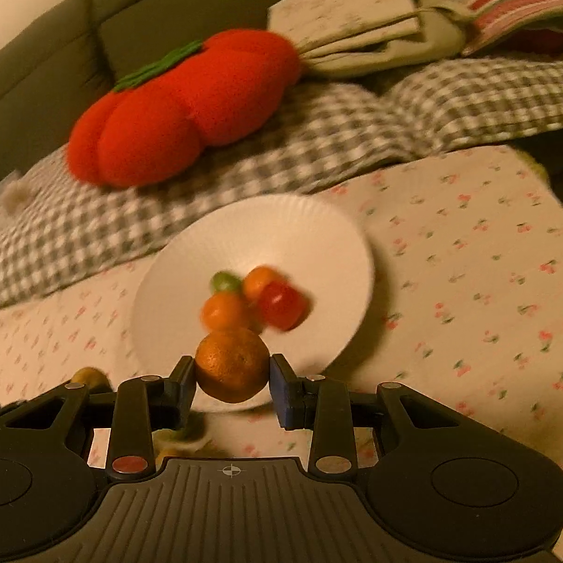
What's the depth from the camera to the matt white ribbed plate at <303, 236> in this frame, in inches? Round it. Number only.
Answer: 12
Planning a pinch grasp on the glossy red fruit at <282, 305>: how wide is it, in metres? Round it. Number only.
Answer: 0.04
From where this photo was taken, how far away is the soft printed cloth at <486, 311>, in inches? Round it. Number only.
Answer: 8
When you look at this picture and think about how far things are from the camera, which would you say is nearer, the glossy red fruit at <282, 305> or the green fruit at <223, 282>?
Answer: glossy red fruit
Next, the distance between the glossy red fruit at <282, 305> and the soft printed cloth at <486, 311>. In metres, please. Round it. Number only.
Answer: 0.16
